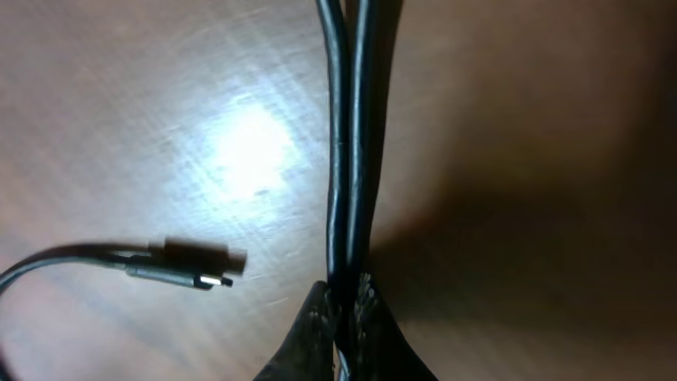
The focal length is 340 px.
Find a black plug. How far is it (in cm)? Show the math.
Position in the image: (186, 264)
Endpoints: (183, 284), (188, 241)
Span in the image = sqrt((188 - 183)^2 + (284 - 241)^2) = 43 px
True span: about 1.4 cm
Depth = focal length * true span / span in the image = 340 * 1.4 / 43 = 11.1 cm
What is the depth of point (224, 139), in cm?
9.0
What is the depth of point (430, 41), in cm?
7.1
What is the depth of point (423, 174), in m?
0.082
